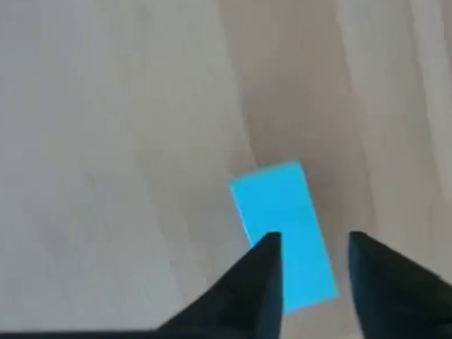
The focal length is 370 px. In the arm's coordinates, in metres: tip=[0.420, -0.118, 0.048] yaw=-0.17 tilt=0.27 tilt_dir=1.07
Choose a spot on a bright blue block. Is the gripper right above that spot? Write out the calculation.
Bright blue block: pixel (272, 198)
Where the gripper would land: (301, 235)
Offset right in the image ≈ -0.010 m
Offset up in the image ≈ 0.013 m
Image right, in the arm's axes = (cos(yaw), sin(yaw)) = (cos(-0.17), sin(-0.17)) = (0.986, -0.169)
Image up, in the arm's axes = (-sin(yaw), cos(yaw)) = (0.169, 0.986)
Move = offset right × image right + offset up × image up = -0.010 × (0.986, -0.169) + 0.013 × (0.169, 0.986) = (-0.008, 0.015) m
New position = tip + move = (0.420, -0.118) + (-0.008, 0.015) = (0.412, -0.103) m
Length of the move = √((-0.008)² + 0.015²) = 0.017 m
Lined up (within 0.02 m)? 0.017 < 0.02, so yes
